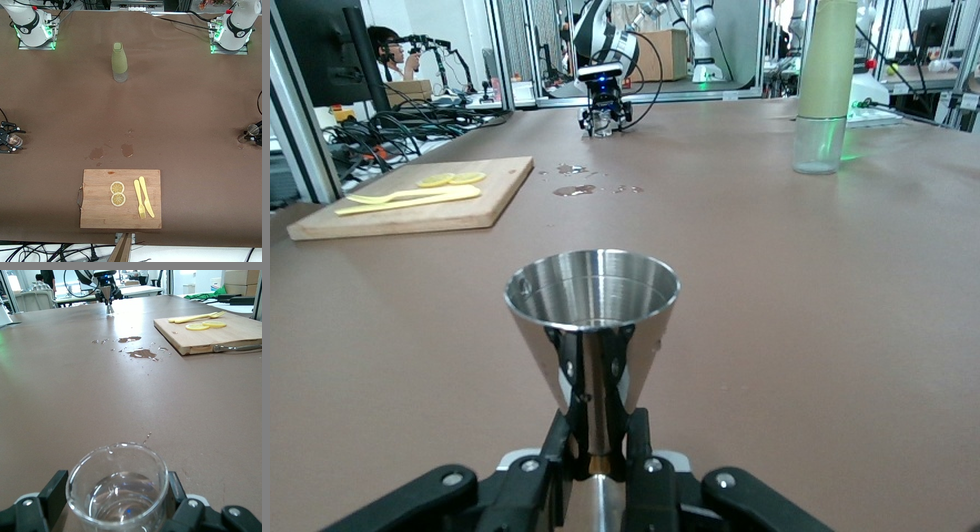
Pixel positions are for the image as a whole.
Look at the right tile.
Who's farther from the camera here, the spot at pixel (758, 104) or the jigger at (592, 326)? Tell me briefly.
Looks like the spot at pixel (758, 104).
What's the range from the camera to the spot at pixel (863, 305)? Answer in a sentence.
The depth is 319 millimetres.
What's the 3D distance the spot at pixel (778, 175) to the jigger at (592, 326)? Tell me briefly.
Around 635 millimetres.
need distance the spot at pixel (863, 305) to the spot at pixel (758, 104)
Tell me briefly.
1431 millimetres
